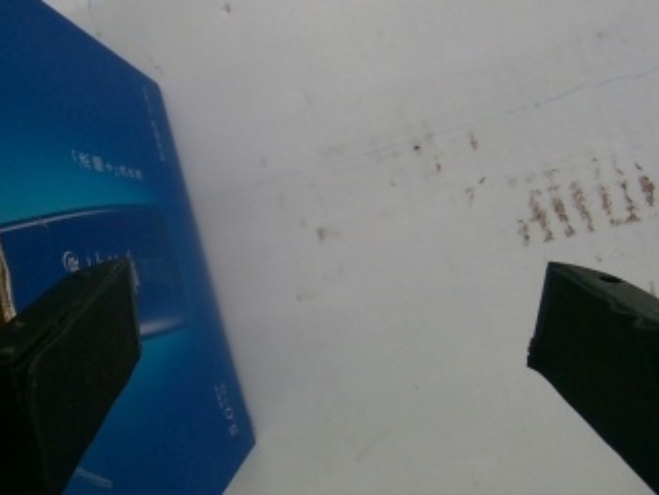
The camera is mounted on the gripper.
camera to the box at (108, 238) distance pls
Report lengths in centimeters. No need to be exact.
18
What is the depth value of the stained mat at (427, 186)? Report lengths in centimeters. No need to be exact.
27
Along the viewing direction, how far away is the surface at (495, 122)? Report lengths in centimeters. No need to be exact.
27
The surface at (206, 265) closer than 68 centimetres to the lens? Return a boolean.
true
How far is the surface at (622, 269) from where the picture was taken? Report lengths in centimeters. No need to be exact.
26
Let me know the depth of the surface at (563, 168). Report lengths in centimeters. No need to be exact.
26
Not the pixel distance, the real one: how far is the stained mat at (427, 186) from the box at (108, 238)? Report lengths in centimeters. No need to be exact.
18
